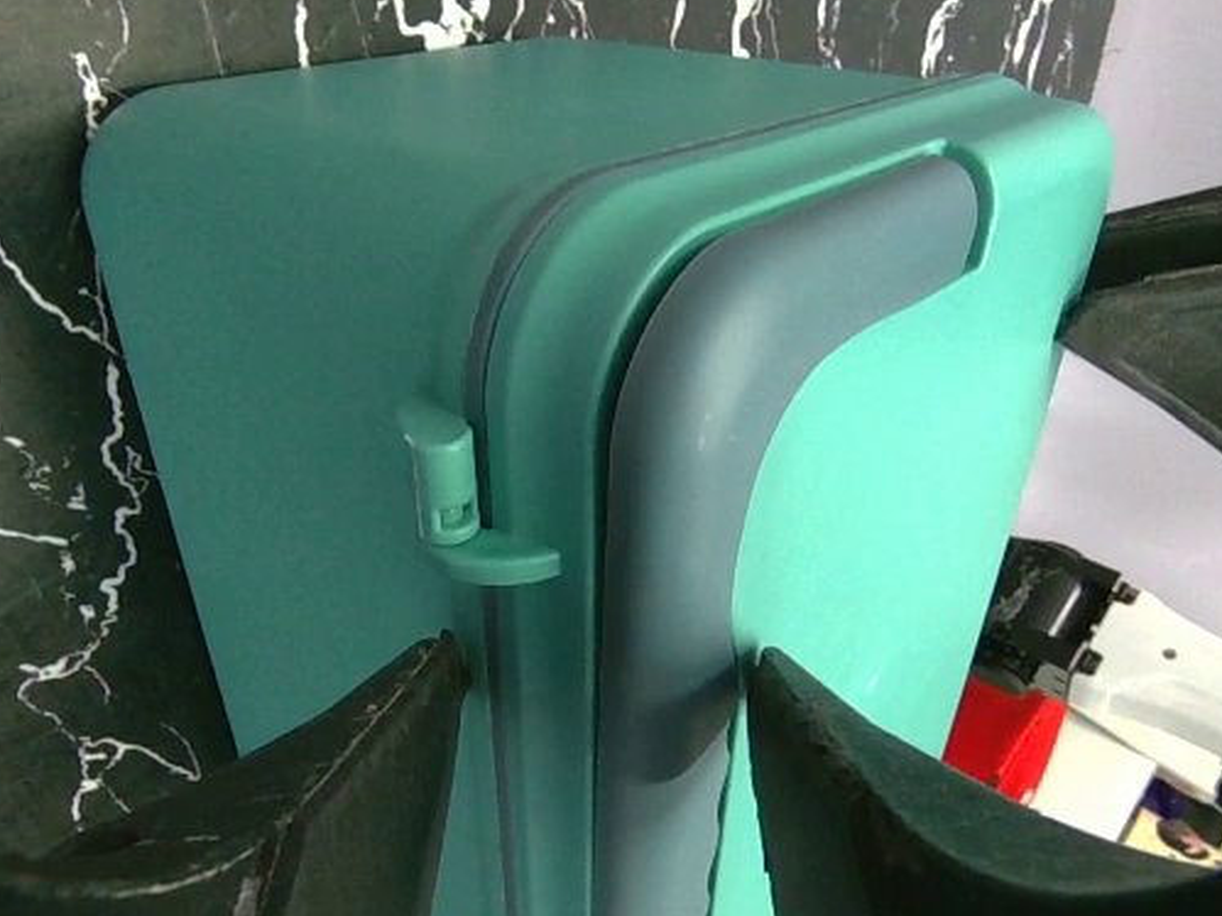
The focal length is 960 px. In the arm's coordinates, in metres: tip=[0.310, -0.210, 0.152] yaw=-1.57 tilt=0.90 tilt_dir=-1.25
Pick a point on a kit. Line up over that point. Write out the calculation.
Kit: pixel (307, 309)
Spot straight below the gripper: (597, 657)
Error right in the picture ≈ -0.004 m
Error up in the picture ≈ 0.043 m
Picture right, in the arm's axes = (cos(yaw), sin(yaw)) = (cos(-1.57), sin(-1.57)) = (0.001, -1.000)
Picture up, in the arm's axes = (-sin(yaw), cos(yaw)) = (1.000, 0.001)
Move = error right × picture right + error up × picture up = -0.004 × (0.001, -1.000) + 0.043 × (1.000, 0.001) = (0.043, 0.004) m
New position = tip + move = (0.310, -0.210) + (0.043, 0.004) = (0.353, -0.206) m
Distance to move = √(0.043² + 0.004²) = 0.043 m
Lined up before moving (within 0.02 m)? 0.043 ≥ 0.02, so no
